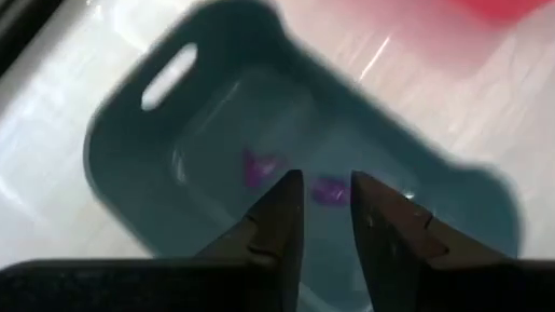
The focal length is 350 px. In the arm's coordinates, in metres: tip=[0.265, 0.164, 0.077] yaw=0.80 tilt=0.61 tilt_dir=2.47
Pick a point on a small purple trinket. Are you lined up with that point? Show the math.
Small purple trinket: at (330, 190)
Where the gripper would land if lowered straight down: (327, 198)
Offset right in the image ~ 0.001 m
Offset up in the image ~ 0.004 m
Image right, in the arm's axes = (cos(yaw), sin(yaw)) = (cos(0.80), sin(0.80)) = (0.697, 0.717)
Image up, in the arm's axes = (-sin(yaw), cos(yaw)) = (-0.717, 0.697)
Move = offset right * image right + offset up * image up = 0.001 * (0.697, 0.717) + 0.004 * (-0.717, 0.697) = (-0.002, 0.004) m
Target = tip + move = (0.265, 0.164) + (-0.002, 0.004) = (0.263, 0.168) m
Length of the move = sqrt((-0.002)**2 + 0.004**2) = 0.004 m
Lined up (within 0.02 m)? 0.004 < 0.02, so yes
